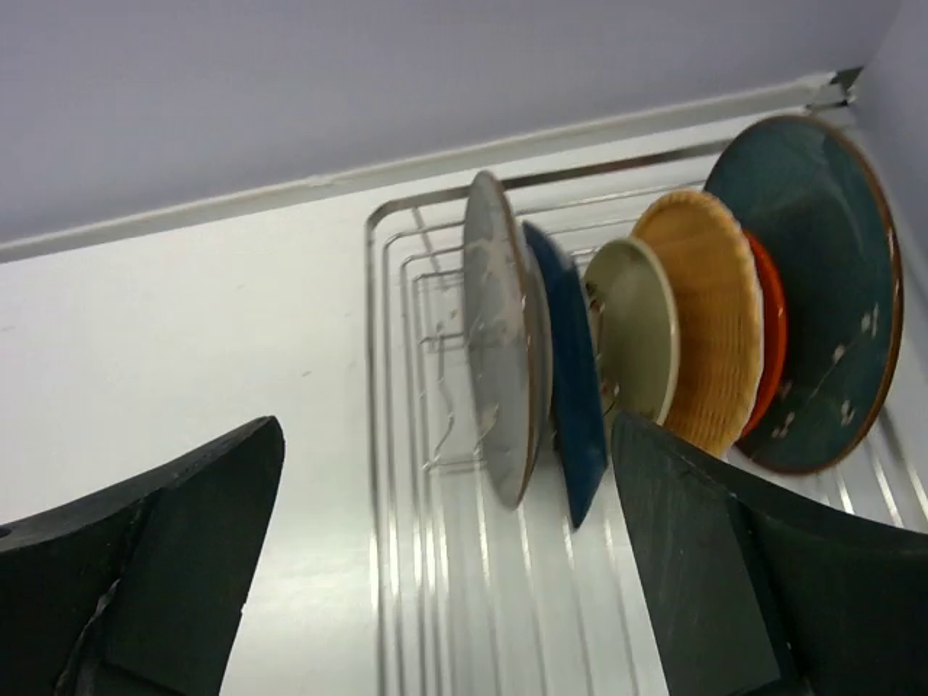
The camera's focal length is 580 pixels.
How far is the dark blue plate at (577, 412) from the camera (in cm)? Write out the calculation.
Actual size ≈ 17.1 cm
Opposite edges: (550, 240), (592, 500)
Size in pixels = √((592 − 550)² + (500 − 240)²) = 263 px
Distance = focal length × actual size / size in pixels = 580 × 17.1 / 263 = 37.7 cm
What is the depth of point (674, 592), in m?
0.106
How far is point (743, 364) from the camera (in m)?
0.307
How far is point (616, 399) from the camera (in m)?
0.397
